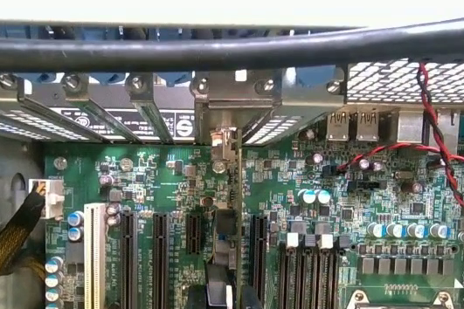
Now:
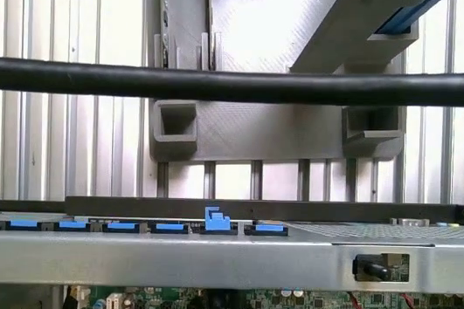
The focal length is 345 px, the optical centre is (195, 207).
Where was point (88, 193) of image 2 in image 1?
hidden
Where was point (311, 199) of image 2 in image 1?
hidden
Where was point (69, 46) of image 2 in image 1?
out of view
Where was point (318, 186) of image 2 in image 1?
hidden
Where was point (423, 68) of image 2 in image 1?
out of view
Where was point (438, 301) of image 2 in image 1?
out of view
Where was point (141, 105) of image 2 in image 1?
out of view
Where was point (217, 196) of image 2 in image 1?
hidden
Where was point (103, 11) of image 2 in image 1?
out of view
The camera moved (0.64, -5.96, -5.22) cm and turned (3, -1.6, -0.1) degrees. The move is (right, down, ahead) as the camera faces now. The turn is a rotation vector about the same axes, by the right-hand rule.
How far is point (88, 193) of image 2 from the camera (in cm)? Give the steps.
In image 1: hidden, so can't triangulate
Depth by eye ≈ 29.2 cm
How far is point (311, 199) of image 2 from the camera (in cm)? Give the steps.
In image 1: hidden, so can't triangulate
Depth by eye ≈ 28.9 cm
